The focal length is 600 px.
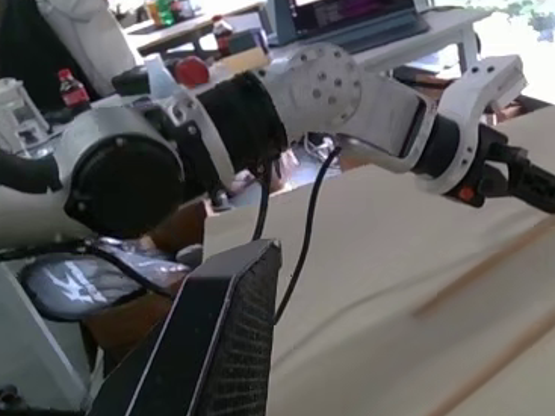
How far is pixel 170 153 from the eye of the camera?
1.137ft

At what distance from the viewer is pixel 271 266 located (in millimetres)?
93

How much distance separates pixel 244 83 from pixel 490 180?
0.21 meters

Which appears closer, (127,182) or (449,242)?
(127,182)

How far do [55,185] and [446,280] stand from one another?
11.78 inches

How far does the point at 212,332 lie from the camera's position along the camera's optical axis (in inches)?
2.69

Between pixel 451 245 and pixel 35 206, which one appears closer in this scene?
pixel 35 206

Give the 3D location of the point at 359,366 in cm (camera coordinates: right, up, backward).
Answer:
(5.8, -11.4, -42.0)

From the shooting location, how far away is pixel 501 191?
0.46 metres

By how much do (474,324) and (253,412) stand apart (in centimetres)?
37.5

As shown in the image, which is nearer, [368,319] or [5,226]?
[5,226]

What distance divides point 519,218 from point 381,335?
0.18 m

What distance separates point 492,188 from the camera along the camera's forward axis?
0.46 meters

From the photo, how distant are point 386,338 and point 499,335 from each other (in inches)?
3.26

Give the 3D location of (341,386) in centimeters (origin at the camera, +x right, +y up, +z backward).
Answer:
(4.4, -12.4, -40.8)

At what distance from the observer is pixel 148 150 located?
13.25 inches

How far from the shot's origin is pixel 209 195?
0.38 m

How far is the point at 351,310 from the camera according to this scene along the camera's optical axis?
48.1cm

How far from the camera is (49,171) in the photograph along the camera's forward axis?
0.35 metres

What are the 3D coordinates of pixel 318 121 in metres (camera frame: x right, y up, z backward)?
(0.028, 0.057, -0.399)
